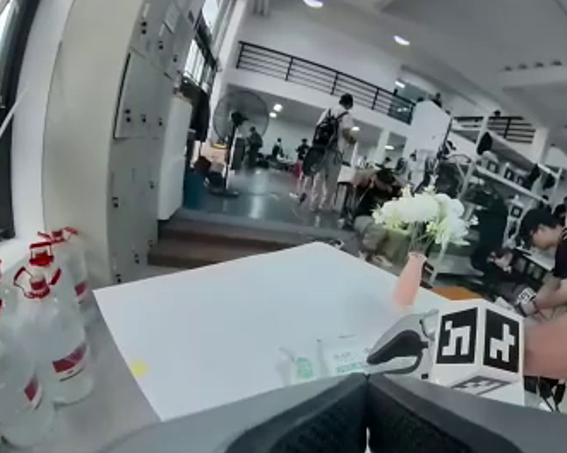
Question: Give the depth of the point at (x=542, y=148) relative to the camera. No need to be exact.
Answer: Estimated at 2.7 m.

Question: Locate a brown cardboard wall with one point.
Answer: This photo doesn't show any brown cardboard wall.

